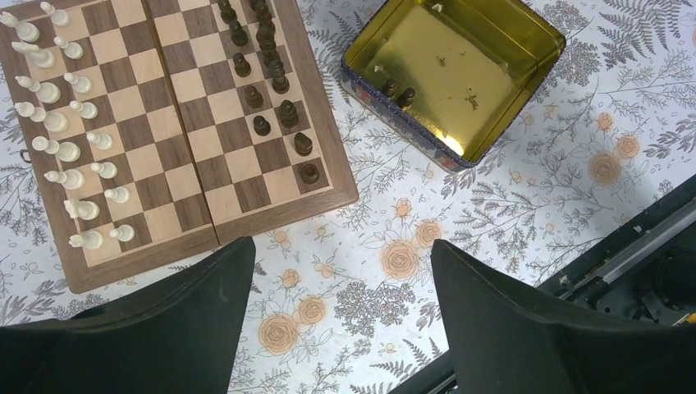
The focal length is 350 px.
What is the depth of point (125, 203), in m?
0.335
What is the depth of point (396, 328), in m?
0.369
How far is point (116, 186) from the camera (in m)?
0.336
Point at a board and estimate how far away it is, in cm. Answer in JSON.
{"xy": [211, 196], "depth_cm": 34.1}
